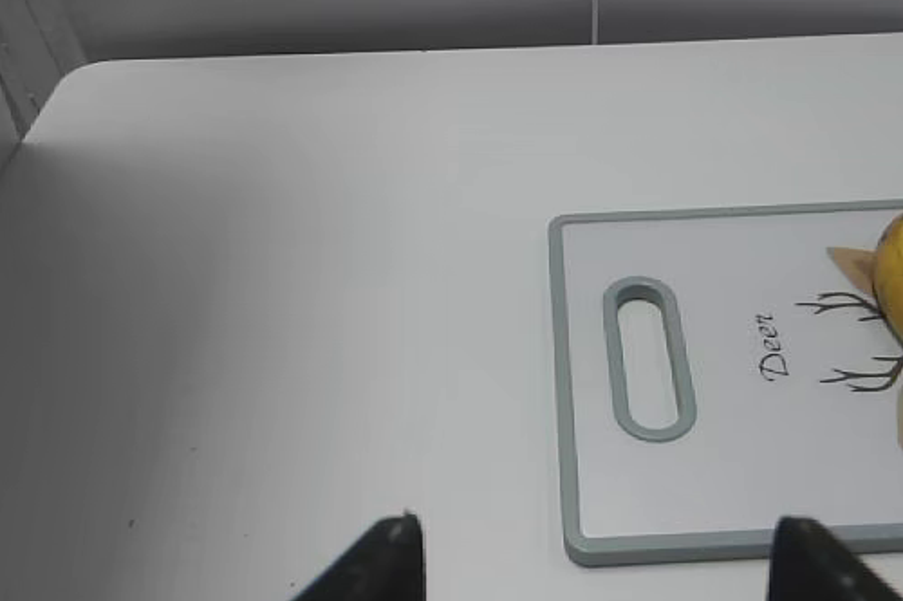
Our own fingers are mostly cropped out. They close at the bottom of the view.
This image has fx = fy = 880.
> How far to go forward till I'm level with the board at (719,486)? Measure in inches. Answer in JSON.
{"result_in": 10.1}
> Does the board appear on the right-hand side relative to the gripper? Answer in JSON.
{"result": true}
